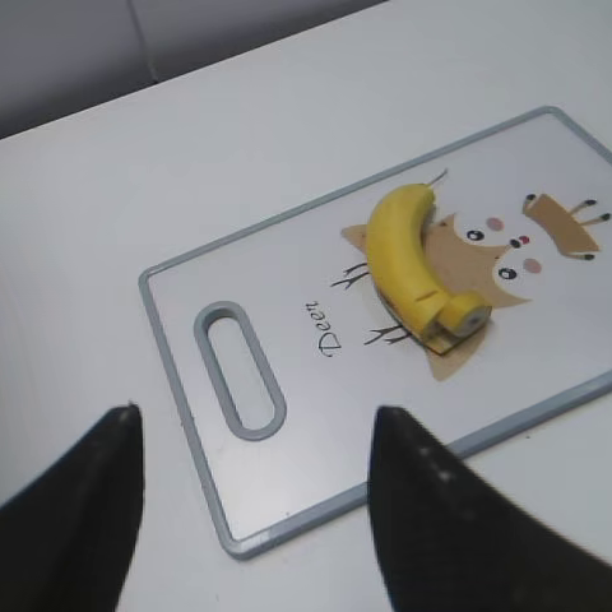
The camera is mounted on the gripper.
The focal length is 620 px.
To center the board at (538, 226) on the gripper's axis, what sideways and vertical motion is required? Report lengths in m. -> Right: 0.20 meters, down: 0.04 meters.
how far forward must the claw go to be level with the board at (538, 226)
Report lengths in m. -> 0.32 meters.
